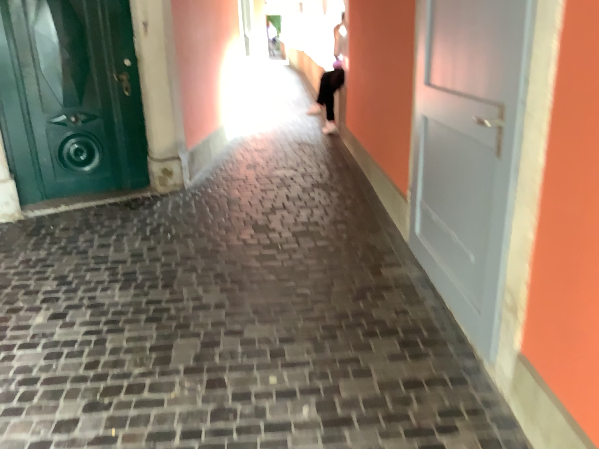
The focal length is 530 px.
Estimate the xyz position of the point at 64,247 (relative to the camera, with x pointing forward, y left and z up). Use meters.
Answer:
(3.63, 1.61, -0.16)

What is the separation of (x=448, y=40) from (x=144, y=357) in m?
2.07

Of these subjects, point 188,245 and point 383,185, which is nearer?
point 188,245

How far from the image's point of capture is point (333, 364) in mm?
2357

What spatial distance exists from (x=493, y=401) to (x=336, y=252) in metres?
1.55

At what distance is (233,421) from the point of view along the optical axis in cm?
202

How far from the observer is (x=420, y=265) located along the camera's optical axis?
10.6 feet

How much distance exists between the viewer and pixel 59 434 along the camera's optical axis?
197cm

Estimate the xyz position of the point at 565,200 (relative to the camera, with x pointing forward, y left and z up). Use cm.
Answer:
(164, -81, 7)

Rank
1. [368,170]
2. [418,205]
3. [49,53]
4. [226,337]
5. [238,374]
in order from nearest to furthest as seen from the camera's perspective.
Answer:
[238,374], [226,337], [418,205], [49,53], [368,170]

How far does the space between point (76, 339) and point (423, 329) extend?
5.50 feet

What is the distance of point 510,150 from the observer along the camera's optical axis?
1919 millimetres

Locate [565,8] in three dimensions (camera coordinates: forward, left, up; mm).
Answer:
(1572, -780, 634)

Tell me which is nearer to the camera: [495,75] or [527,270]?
[527,270]

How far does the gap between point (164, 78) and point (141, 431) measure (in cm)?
318

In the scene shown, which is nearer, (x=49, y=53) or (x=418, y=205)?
(x=418, y=205)

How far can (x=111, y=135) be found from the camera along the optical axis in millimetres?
4545

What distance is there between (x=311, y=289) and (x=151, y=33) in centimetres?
258

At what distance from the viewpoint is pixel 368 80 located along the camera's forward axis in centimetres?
473

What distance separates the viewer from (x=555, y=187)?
1689 millimetres

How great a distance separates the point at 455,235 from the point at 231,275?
134 cm

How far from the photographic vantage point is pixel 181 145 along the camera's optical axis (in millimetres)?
4678

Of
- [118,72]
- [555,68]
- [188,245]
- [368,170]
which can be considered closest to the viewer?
[555,68]
